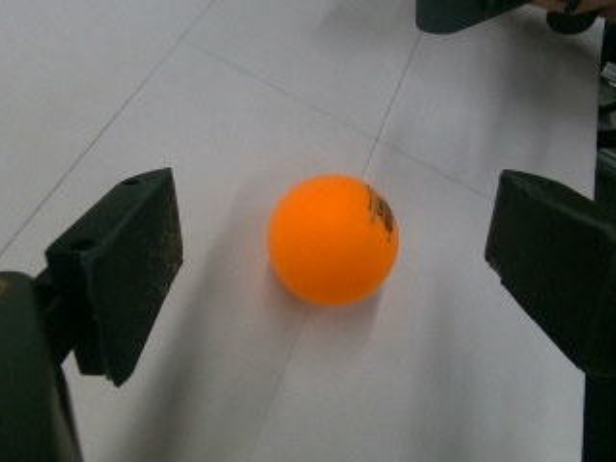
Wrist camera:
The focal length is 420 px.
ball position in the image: x=333, y=239
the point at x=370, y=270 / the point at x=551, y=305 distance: 45 millimetres.
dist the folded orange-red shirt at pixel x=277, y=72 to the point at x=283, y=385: Can't see any folded orange-red shirt.
